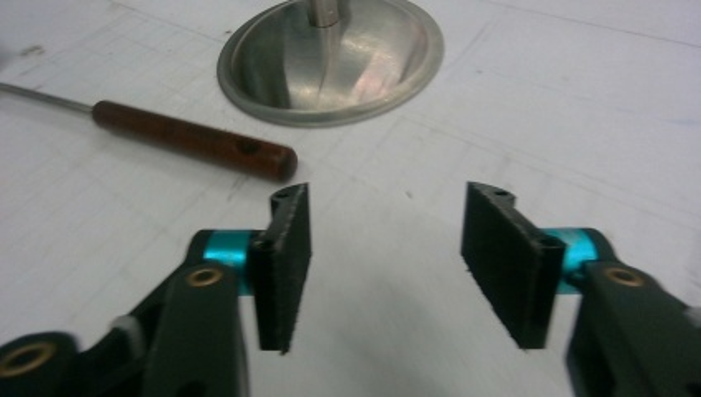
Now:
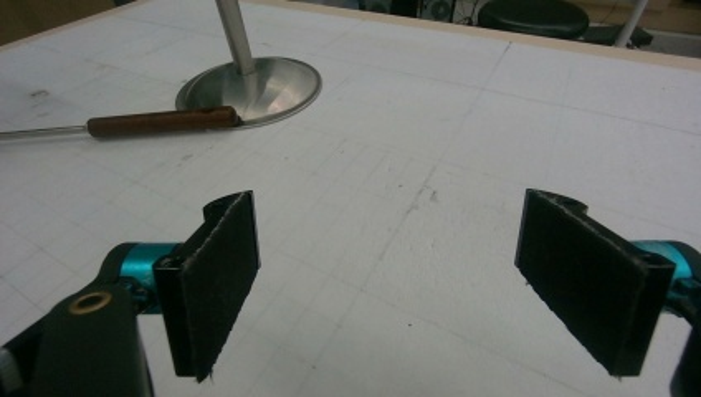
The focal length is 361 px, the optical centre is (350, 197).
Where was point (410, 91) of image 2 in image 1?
[600, 59]
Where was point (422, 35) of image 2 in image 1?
out of view
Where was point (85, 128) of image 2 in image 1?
[88, 117]
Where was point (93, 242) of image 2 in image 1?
hidden
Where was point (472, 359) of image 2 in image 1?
out of view
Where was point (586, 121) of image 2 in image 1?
out of view
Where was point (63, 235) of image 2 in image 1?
hidden
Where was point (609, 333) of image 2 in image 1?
on the gripper
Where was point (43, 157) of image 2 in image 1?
[31, 168]
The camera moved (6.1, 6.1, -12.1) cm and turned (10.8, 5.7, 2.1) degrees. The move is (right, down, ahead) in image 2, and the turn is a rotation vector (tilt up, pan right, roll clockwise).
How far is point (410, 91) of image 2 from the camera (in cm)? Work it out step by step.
In image 1: (600, 59)
Lens distortion: small
Without the rotation = (600, 59) rotated by (-10.8, -5.7, -2.1) degrees = (536, 131)
Disparity in x = 536 - 410 = 126 px
Pixels from centre = 536 - 350 = 186 px
Depth = (focal length * move right - pixels from centre * move ahead) / disparity = (361 * 6.1 - 186 * (-12.1)) / 126 = (2202.1 - (-2250.6)) / 126 = 4452.7 / 126 = 35.3 cm
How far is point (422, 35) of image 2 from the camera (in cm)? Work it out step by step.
In image 1: out of view, so can't triangulate
Depth by eye ≈ 45.5 cm
